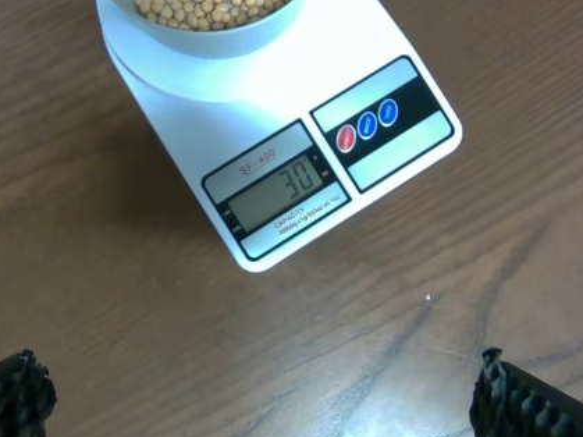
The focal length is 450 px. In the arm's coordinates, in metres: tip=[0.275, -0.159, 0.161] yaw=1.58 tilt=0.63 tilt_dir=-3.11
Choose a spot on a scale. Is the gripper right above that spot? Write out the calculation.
Scale: at (299, 124)
Where the gripper would land: (269, 337)
Offset right in the image ≈ 0.017 m
Offset up in the image ≈ 0.120 m
Image right, in the arm's axes = (cos(yaw), sin(yaw)) = (cos(1.58), sin(1.58)) = (-0.009, 1.000)
Image up, in the arm's axes = (-sin(yaw), cos(yaw)) = (-1.000, -0.009)
Move = offset right * image right + offset up * image up = 0.017 * (-0.009, 1.000) + 0.120 * (-1.000, -0.009) = (-0.120, 0.016) m
Target = tip + move = (0.275, -0.159) + (-0.120, 0.016) = (0.155, -0.143) m
Length of the move = sqrt((-0.120)^2 + 0.016^2) = 0.121 m
Lined up (within 0.02 m)? 0.121 >= 0.02, so no
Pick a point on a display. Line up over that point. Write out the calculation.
Display: at (294, 183)
Where the gripper would land: (269, 337)
Offset right in the image ≈ 0.014 m
Offset up in the image ≈ 0.086 m
Image right, in the arm's axes = (cos(yaw), sin(yaw)) = (cos(1.58), sin(1.58)) = (-0.009, 1.000)
Image up, in the arm's axes = (-sin(yaw), cos(yaw)) = (-1.000, -0.009)
Move = offset right * image right + offset up * image up = 0.014 * (-0.009, 1.000) + 0.086 * (-1.000, -0.009) = (-0.086, 0.013) m
Target = tip + move = (0.275, -0.159) + (-0.086, 0.013) = (0.189, -0.146) m
Length of the move = sqrt((-0.086)^2 + 0.013^2) = 0.087 m
Lined up before moving (within 0.02 m)? 0.087 >= 0.02, so no
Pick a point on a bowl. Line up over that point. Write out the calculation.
Bowl: at (228, 43)
Where the gripper would land: (269, 337)
Offset right in the image ≈ -0.020 m
Offset up in the image ≈ 0.141 m
Image right, in the arm's axes = (cos(yaw), sin(yaw)) = (cos(1.58), sin(1.58)) = (-0.009, 1.000)
Image up, in the arm's axes = (-sin(yaw), cos(yaw)) = (-1.000, -0.009)
Move = offset right * image right + offset up * image up = -0.020 * (-0.009, 1.000) + 0.141 * (-1.000, -0.009) = (-0.141, -0.021) m
Target = tip + move = (0.275, -0.159) + (-0.141, -0.021) = (0.134, -0.180) m
Length of the move = sqrt((-0.141)^2 + (-0.021)^2) = 0.143 m
Lined up before moving (within 0.02 m)? 0.143 >= 0.02, so no
